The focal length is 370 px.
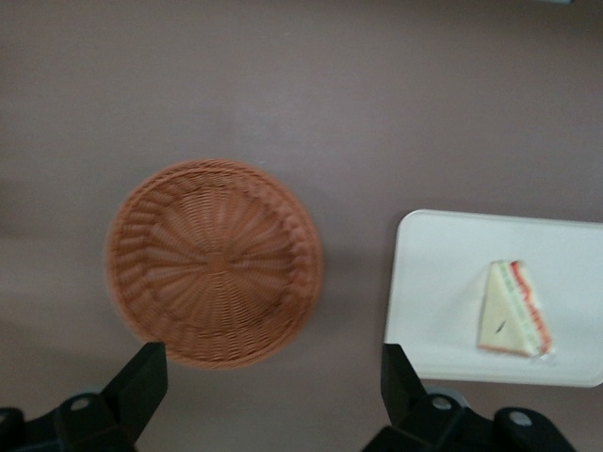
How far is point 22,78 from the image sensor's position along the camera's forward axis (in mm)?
507

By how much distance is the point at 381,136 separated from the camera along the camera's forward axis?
53.7cm

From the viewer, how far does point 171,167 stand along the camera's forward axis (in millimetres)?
470

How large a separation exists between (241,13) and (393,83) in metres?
0.236

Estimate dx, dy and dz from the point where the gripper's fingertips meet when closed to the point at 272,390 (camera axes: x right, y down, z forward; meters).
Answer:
(-0.038, 0.201, 0.415)

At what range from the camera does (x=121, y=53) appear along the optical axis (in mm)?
508

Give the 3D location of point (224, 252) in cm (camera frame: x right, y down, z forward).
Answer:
(-11.6, 3.2, 53.4)

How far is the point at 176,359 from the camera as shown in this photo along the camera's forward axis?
1.680 ft

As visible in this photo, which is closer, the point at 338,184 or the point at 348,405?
the point at 338,184

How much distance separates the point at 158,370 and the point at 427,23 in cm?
56.7

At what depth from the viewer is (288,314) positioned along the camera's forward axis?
525mm

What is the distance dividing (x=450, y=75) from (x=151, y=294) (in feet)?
1.785

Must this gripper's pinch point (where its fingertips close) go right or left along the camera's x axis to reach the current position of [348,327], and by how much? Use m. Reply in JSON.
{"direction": "right", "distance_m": 0.081}

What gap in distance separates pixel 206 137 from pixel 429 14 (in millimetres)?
365

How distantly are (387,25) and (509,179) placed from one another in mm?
290

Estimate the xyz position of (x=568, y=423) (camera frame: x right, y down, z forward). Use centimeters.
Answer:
(44.1, 32.1, 60.8)

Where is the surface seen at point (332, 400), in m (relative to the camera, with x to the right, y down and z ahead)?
(0.045, 0.273, 0.585)

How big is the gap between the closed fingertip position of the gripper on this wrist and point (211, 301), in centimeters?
40.3

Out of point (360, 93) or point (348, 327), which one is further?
point (348, 327)

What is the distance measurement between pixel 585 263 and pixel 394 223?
0.314 metres

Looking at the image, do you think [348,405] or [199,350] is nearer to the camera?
[199,350]

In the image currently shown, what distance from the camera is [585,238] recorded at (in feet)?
1.864

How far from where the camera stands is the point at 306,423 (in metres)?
0.588

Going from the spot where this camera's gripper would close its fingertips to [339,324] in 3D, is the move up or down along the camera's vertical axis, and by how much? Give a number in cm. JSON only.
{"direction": "down", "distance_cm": 9.3}

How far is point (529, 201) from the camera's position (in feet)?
1.832
